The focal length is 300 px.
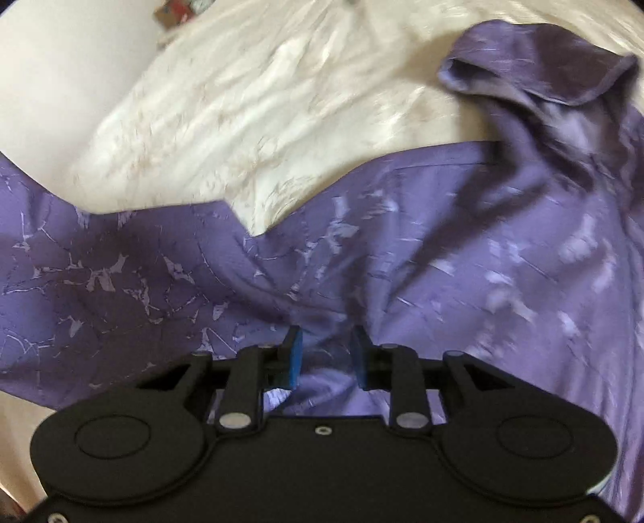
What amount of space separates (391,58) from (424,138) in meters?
0.140

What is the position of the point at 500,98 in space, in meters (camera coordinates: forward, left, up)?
(0.188, -0.147, 0.136)

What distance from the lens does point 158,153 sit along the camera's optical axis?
30.6cm

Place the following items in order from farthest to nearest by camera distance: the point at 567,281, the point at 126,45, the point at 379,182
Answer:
the point at 126,45 → the point at 379,182 → the point at 567,281

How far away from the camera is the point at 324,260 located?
18.2 centimetres

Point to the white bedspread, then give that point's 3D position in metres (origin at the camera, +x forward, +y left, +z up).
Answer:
[242,101], at (0.297, 0.091, 0.184)

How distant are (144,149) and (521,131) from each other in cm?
41.2

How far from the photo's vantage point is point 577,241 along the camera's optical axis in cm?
13.6

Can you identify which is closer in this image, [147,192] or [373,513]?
[373,513]

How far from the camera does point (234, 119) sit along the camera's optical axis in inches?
11.22

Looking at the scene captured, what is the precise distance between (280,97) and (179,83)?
0.245 m

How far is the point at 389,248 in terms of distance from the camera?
16.6 cm

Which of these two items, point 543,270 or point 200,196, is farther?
point 200,196

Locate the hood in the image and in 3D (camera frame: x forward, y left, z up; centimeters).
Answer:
(539, 73), at (18.8, -21.2, 18.6)

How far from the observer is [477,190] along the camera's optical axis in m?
0.168

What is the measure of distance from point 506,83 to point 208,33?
61.5cm

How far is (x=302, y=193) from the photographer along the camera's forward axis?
215 millimetres

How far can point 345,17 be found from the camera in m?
0.338

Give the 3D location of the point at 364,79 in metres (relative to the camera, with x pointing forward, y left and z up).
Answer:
(0.257, -0.042, 0.183)

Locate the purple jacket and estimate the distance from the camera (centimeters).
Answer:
(443,258), 15.4 centimeters
